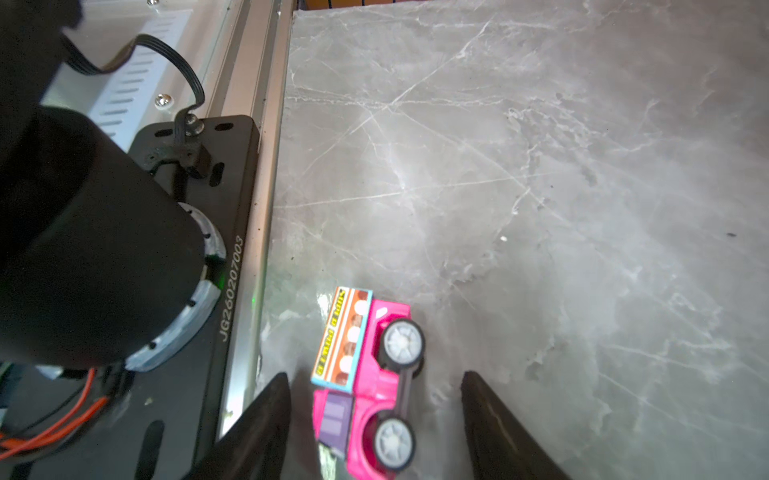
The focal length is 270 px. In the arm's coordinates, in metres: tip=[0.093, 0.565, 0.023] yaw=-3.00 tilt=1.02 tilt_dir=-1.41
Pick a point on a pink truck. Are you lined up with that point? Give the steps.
Pink truck: at (366, 374)
Going straight down, the gripper lands at: (372, 385)
Gap right in the image ~ -0.001 m
Gap up in the image ~ 0.001 m
Image right, in the arm's axes = (cos(yaw), sin(yaw)) = (cos(-3.00), sin(-3.00)) = (-0.990, -0.141)
Image up, in the arm's axes = (-sin(yaw), cos(yaw)) = (0.141, -0.990)
Move = gap right * image right + gap up * image up = -0.001 * (-0.990, -0.141) + 0.001 * (0.141, -0.990) = (0.001, -0.001) m
Target = tip + move = (0.093, 0.565) + (0.001, -0.001) = (0.094, 0.564) m
Length of the move = sqrt(0.001**2 + (-0.001)**2) = 0.001 m
Lined up (within 0.02 m)? 0.001 < 0.02, so yes
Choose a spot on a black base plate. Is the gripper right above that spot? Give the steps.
Black base plate: at (232, 287)
Going straight down, the gripper lands at: (372, 385)
Gap right in the image ~ -0.061 m
Gap up in the image ~ 0.036 m
Image right, in the arm's axes = (cos(yaw), sin(yaw)) = (cos(-3.00), sin(-3.00)) = (-0.990, -0.141)
Image up, in the arm's axes = (-sin(yaw), cos(yaw)) = (0.141, -0.990)
Move = gap right * image right + gap up * image up = -0.061 * (-0.990, -0.141) + 0.036 * (0.141, -0.990) = (0.065, -0.027) m
Target = tip + move = (0.093, 0.565) + (0.065, -0.027) = (0.158, 0.538) m
Length of the move = sqrt(0.065**2 + (-0.027)**2) = 0.070 m
Lined up (within 0.02 m)? 0.070 >= 0.02, so no
